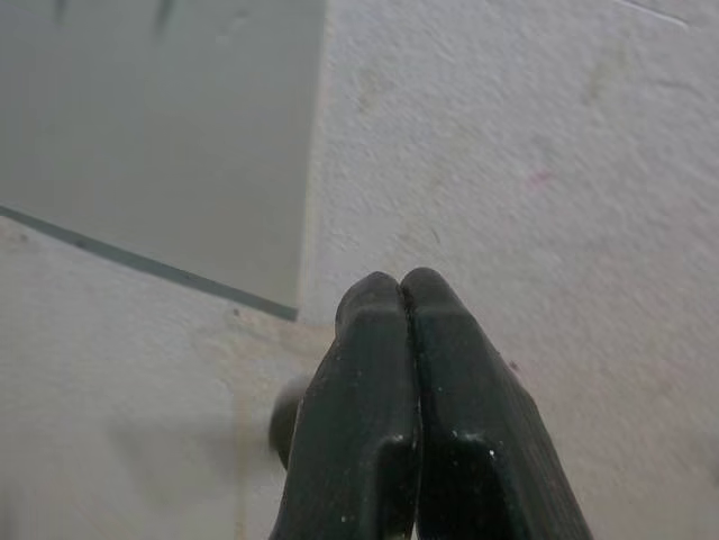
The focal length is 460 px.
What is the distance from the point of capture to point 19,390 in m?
0.306

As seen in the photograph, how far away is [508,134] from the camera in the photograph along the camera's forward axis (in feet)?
0.452

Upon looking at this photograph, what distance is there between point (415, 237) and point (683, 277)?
82 mm

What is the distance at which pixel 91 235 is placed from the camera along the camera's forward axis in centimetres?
22.2

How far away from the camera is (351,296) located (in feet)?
0.302

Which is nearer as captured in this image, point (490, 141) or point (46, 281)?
point (490, 141)

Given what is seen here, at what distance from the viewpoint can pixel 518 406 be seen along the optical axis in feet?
0.205

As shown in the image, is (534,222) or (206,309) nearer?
(534,222)

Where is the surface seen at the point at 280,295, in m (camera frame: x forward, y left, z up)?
(0.189, 0.033, -0.013)

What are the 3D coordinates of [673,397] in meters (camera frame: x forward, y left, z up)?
(0.143, -0.101, -0.042)

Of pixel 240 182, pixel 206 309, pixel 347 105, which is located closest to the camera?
pixel 347 105

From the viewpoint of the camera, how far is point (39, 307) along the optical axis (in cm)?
26.3

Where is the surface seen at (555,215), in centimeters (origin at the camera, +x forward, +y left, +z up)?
(14.0, -6.1, 1.5)

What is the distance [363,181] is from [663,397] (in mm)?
121

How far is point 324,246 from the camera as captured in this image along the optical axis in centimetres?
17.3

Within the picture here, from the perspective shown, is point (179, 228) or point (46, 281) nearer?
point (179, 228)

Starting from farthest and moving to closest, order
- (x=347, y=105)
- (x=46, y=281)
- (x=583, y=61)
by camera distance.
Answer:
(x=46, y=281) → (x=347, y=105) → (x=583, y=61)

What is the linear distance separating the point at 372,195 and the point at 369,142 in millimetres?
18

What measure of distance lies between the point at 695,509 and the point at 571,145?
0.421 ft

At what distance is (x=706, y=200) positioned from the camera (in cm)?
12.4

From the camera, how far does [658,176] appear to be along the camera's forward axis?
0.126 metres

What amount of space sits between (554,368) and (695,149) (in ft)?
0.259

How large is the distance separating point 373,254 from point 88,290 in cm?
16.6
